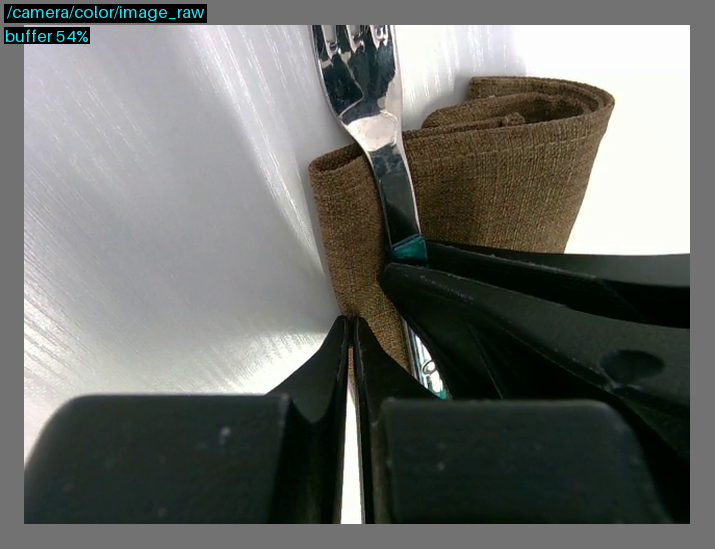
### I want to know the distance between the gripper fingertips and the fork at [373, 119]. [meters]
0.073

